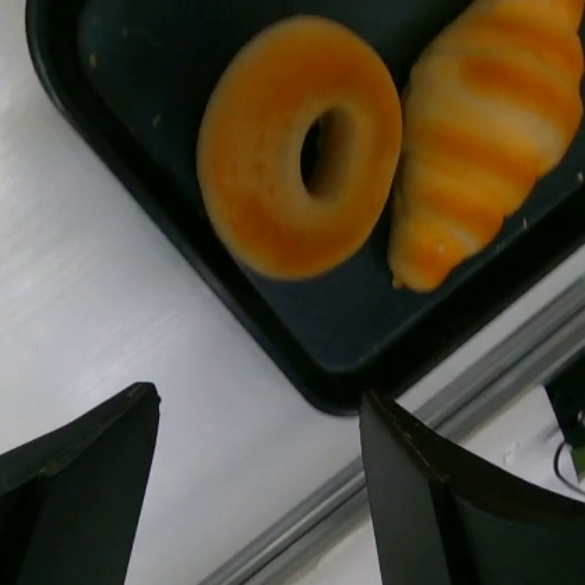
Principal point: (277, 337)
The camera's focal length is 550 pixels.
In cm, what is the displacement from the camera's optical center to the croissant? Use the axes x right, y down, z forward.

(8.6, -9.4, 21.8)

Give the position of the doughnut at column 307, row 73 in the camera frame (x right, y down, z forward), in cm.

(1.1, -9.3, 19.2)

